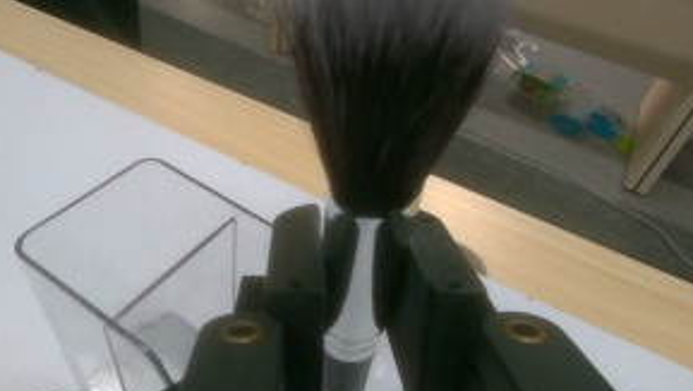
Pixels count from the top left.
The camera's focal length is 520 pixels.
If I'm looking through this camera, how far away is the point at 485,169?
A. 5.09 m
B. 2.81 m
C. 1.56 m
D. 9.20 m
C
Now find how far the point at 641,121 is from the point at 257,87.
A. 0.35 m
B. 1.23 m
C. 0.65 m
B
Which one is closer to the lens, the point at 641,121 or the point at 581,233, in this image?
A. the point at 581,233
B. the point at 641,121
A
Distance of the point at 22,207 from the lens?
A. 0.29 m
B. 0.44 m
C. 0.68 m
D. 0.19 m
A
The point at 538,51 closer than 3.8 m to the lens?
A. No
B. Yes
B
